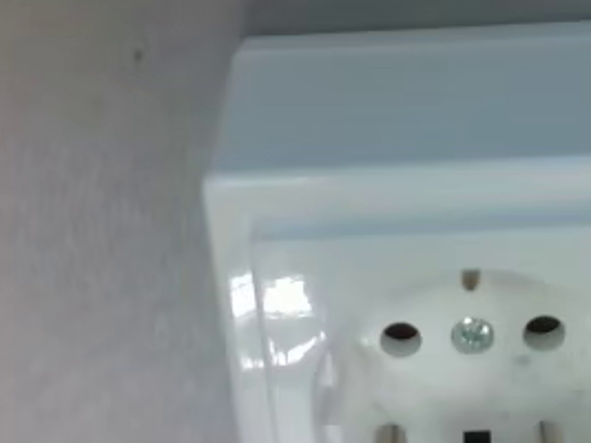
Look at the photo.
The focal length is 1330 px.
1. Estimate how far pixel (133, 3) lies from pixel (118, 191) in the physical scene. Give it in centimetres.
3.0
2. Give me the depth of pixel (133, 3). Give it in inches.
7.6
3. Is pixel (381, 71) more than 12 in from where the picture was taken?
Nope
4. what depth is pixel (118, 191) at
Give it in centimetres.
20.8
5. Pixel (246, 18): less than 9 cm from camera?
Nope
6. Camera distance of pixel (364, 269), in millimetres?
152
